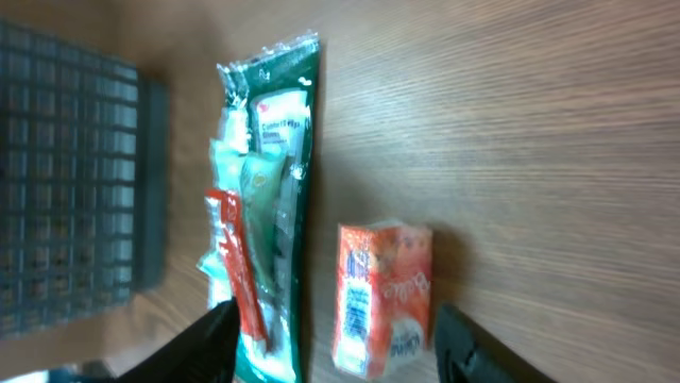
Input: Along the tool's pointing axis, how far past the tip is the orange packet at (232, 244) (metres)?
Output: About 0.144 metres.
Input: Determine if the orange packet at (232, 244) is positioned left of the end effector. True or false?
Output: True.
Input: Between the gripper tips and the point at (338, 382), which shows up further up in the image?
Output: The gripper tips.
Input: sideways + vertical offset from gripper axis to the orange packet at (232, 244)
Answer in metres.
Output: 0.079 metres to the left; 0.071 metres down.
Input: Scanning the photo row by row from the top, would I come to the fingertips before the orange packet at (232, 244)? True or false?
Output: False.
